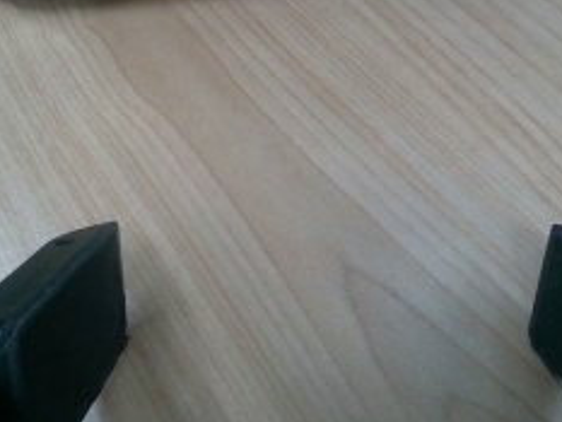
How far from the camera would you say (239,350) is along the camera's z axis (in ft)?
0.323

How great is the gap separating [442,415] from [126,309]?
6.3 centimetres

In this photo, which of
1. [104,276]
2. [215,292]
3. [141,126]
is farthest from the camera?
[141,126]

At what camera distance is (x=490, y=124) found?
0.126m

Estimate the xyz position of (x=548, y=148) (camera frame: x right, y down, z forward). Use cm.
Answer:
(6.2, -1.4, 12.2)

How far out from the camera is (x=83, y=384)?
0.074 meters

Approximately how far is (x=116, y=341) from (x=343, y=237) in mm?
49

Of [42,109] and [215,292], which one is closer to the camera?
[215,292]

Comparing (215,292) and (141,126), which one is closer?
(215,292)

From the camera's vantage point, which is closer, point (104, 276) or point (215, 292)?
point (104, 276)

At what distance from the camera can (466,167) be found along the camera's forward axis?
120mm

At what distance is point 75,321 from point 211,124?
66 millimetres

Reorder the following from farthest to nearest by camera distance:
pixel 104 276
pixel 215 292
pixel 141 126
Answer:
pixel 141 126 > pixel 215 292 > pixel 104 276

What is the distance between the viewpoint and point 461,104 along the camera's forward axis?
0.423ft

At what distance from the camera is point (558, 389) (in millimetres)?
95

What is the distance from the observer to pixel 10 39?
5.52 inches

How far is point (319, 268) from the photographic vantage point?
0.107 m

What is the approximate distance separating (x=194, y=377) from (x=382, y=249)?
45 mm

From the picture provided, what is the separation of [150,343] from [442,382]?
55mm

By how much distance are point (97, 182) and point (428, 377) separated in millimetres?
81

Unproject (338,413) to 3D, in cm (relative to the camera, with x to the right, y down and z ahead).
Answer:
(1.0, 3.6, 9.3)

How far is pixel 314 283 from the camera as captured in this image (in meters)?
0.105

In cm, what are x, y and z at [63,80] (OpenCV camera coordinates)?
(-5.5, -3.3, 13.3)
